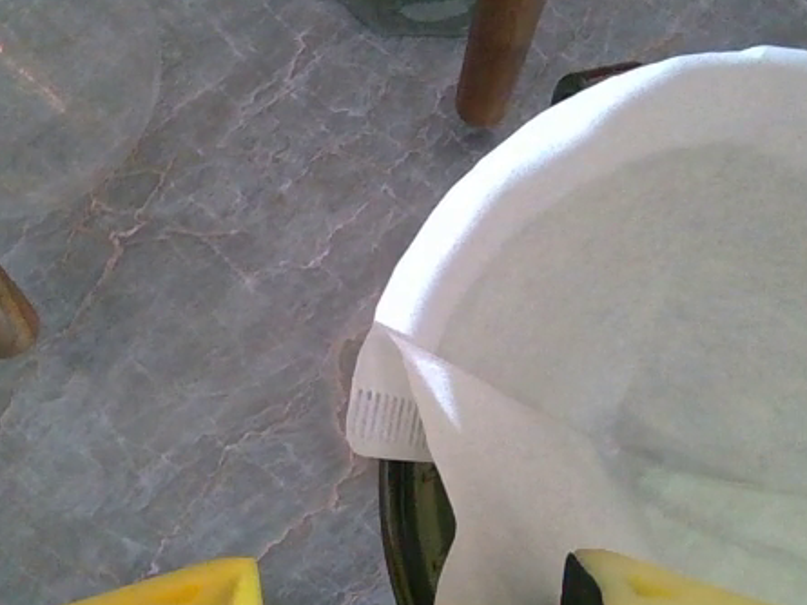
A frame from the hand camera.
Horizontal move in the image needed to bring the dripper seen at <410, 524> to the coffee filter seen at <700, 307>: right.
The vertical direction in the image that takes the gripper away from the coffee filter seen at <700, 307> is down.
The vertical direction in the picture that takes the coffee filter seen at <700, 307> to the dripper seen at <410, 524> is down.
